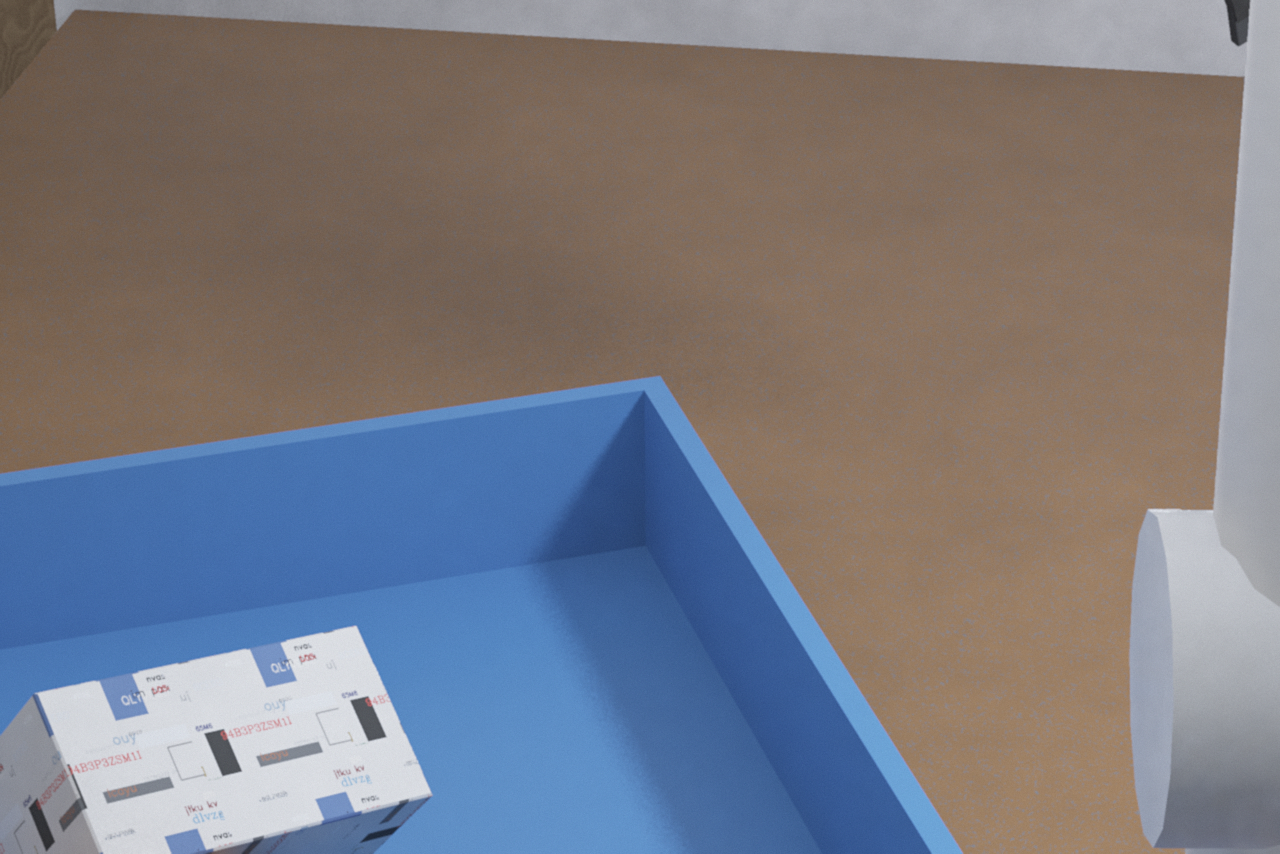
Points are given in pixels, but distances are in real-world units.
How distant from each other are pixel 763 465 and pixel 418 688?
0.220m

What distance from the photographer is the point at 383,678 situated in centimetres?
127.2

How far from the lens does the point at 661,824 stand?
3.900 feet

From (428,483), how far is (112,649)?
0.454 ft

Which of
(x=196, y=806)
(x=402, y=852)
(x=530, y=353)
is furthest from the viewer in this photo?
(x=530, y=353)

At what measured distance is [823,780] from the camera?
1.158 m

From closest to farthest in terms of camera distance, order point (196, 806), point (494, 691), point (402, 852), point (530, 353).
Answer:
point (196, 806) → point (402, 852) → point (494, 691) → point (530, 353)

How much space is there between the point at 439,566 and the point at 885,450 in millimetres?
213

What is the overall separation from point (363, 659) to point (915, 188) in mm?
622

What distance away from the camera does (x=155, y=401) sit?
4.824 feet

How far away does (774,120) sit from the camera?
1.728m

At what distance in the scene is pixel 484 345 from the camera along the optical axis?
4.967 ft

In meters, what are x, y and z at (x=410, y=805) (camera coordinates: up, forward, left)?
(-0.124, 1.095, 0.075)

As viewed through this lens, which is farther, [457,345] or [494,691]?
[457,345]

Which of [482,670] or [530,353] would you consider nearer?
[482,670]

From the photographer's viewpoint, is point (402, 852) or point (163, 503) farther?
point (163, 503)

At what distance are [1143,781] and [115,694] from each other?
32.3 cm

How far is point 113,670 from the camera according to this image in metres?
1.278

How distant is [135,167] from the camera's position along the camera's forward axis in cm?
168.4

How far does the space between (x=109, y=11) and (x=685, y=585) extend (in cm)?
70.8

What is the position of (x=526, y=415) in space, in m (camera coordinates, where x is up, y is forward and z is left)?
(0.005, 1.310, 0.045)

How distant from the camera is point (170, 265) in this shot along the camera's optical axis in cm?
158.7

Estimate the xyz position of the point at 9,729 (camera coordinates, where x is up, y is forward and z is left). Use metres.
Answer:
(-0.096, 1.055, 0.199)
